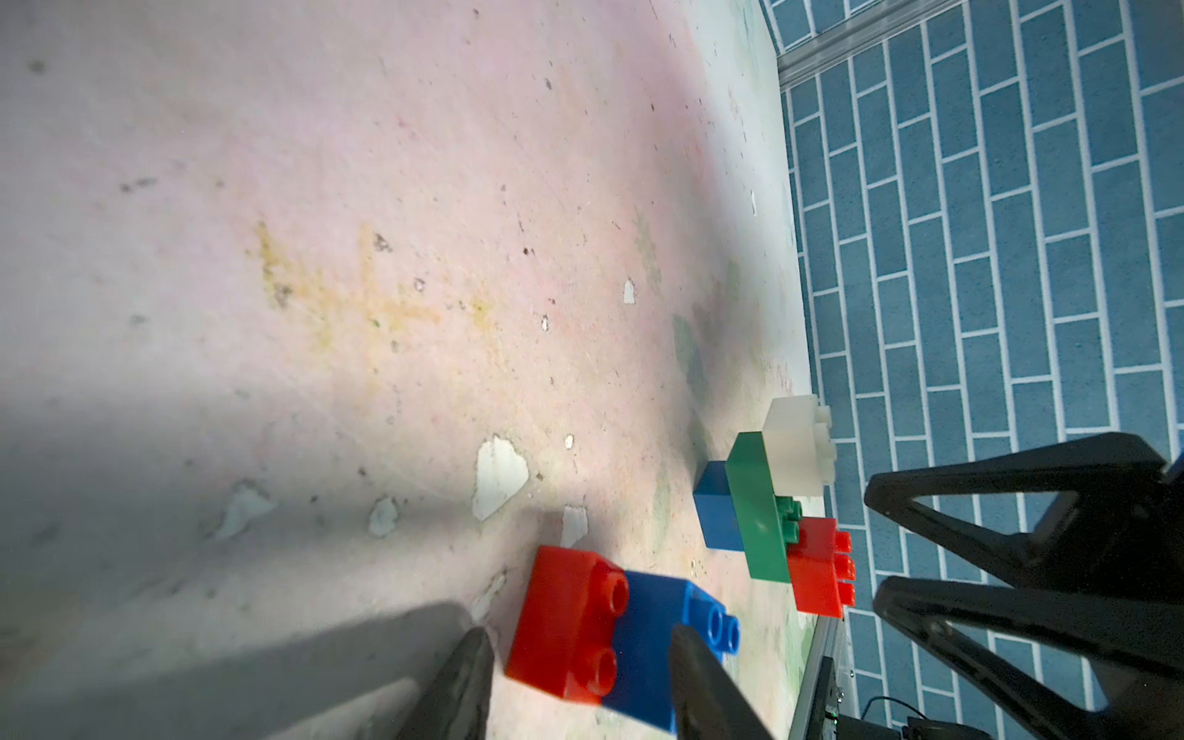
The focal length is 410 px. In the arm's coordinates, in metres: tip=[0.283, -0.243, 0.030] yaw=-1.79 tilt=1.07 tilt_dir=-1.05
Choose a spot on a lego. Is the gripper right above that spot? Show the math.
Lego: at (577, 592)
Spot straight below the gripper: (579, 631)
Offset right in the image ≈ 0.001 m
Offset up in the image ≈ 0.007 m
Image right, in the arm's axes = (cos(yaw), sin(yaw)) = (cos(-1.79), sin(-1.79)) = (-0.217, -0.976)
Image up, in the arm's axes = (-sin(yaw), cos(yaw)) = (0.976, -0.217)
Move = offset right · image right + offset up · image up = 0.001 · (-0.217, -0.976) + 0.007 · (0.976, -0.217) = (0.007, -0.002) m
Goal = tip + move = (0.283, -0.243) + (0.007, -0.002) = (0.290, -0.245) m
Distance to move = √(0.007² + (-0.002)²) = 0.007 m
Lined up (within 0.02 m)? 0.007 < 0.02, so yes
